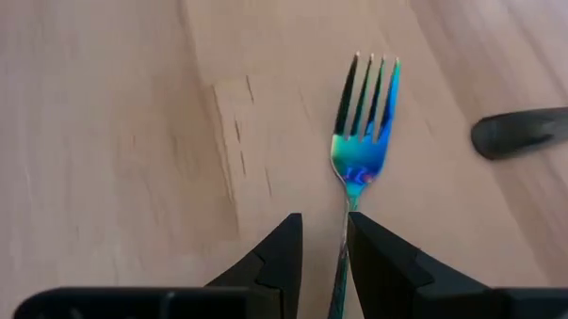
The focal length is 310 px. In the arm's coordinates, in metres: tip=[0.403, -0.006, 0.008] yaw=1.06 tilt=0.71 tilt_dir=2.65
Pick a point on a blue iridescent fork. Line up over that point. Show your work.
Blue iridescent fork: pixel (359, 151)
Going straight down, the gripper lands at: (325, 230)
Gap right in the image ≈ 0.015 m
Gap up in the image ≈ 0.032 m
Image right, in the arm's axes = (cos(yaw), sin(yaw)) = (cos(1.06), sin(1.06)) = (0.489, 0.872)
Image up, in the arm's axes = (-sin(yaw), cos(yaw)) = (-0.872, 0.489)
Move = gap right · image right + gap up · image up = 0.015 · (0.489, 0.872) + 0.032 · (-0.872, 0.489) = (-0.021, 0.029) m
Goal = tip + move = (0.403, -0.006) + (-0.021, 0.029) = (0.382, 0.023) m
Distance to move = √((-0.021)² + 0.029²) = 0.036 m
Lined up before the move (within 0.02 m)? 0.036 ≥ 0.02, so no
